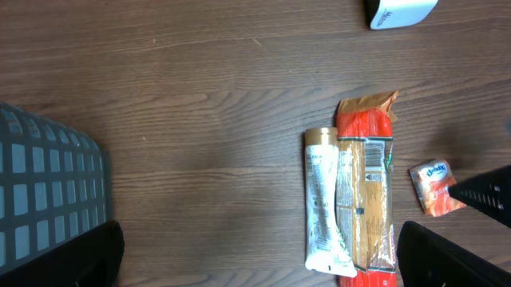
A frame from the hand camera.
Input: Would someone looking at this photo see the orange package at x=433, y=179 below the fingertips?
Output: no
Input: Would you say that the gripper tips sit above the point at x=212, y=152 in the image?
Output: no
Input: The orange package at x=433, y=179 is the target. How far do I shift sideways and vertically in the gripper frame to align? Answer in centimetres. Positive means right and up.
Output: [+26.4, -14.4]
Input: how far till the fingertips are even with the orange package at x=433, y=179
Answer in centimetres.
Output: 25.1
